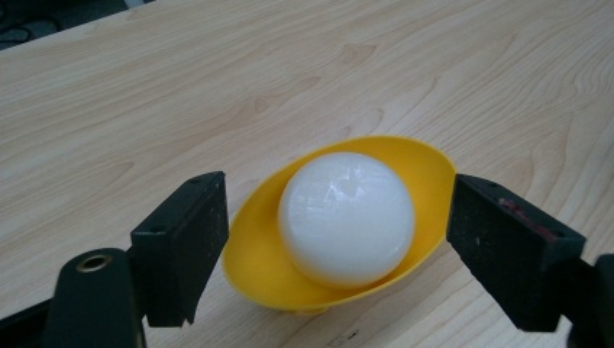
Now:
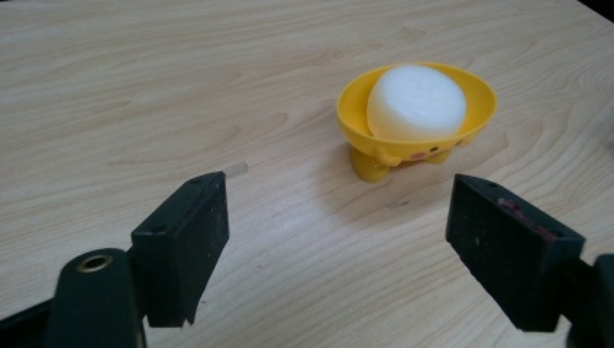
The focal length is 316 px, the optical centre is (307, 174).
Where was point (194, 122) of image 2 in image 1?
[67, 256]
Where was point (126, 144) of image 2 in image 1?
out of view
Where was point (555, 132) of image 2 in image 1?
[550, 172]
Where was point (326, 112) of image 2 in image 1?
hidden
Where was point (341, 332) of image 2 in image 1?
out of view
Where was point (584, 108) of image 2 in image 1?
[585, 124]
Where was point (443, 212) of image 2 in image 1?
[406, 339]
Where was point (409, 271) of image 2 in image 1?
out of view
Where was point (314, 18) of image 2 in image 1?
[231, 53]
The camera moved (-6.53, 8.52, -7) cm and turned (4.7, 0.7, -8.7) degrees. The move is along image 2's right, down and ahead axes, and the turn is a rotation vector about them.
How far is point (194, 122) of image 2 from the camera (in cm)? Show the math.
Match in image 1: (67, 256)
Lens distortion: small
Without the rotation = (67, 256) rotated by (-4.7, -0.7, 8.7) degrees = (44, 246)
Parallax in x = 44 - 194 = -150 px
Pixels from centre = 44 - 307 = -263 px
Depth = (focal length · move right - pixels from centre · move ahead) / parallax = (316 · (-6.53) - (-263) · (-7)) / (-150) = (-2063.48 - 1841) / (-150) = -3904.48 / (-150) = 26.0 cm
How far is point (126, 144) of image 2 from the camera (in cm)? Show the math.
Match in image 1: out of view, so can't triangulate
Estimated depth ≈ 23.7 cm
